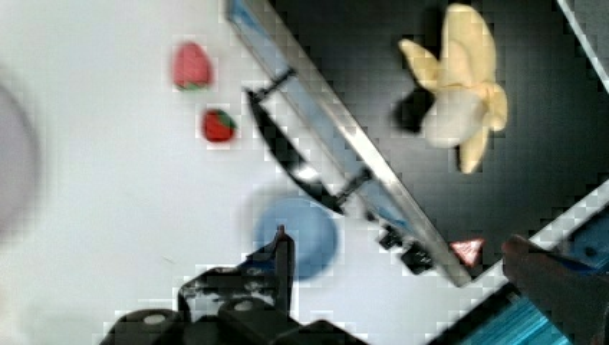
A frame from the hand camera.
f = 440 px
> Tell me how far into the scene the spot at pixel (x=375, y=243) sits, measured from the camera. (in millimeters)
564 millimeters.
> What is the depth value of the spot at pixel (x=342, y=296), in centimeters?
56.0 centimeters.
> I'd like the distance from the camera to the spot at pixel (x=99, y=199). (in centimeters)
52.4 centimeters.
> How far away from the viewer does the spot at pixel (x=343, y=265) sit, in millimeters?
562 millimeters.
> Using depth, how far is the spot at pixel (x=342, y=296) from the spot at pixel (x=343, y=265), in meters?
0.039 meters.
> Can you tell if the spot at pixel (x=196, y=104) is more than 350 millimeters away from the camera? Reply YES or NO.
YES.
